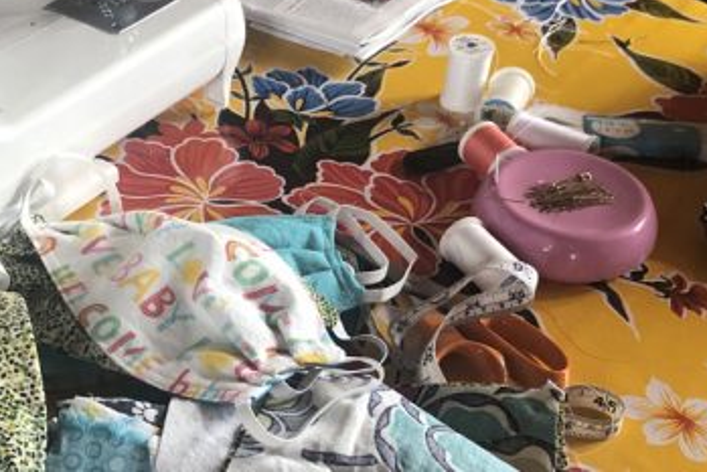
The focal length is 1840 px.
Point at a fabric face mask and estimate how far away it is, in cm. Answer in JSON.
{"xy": [187, 302], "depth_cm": 87.9}
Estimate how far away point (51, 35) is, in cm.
104.5
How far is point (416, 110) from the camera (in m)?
1.098
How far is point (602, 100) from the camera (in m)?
1.101
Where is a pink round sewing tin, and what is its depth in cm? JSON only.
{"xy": [568, 229], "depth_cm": 94.8}
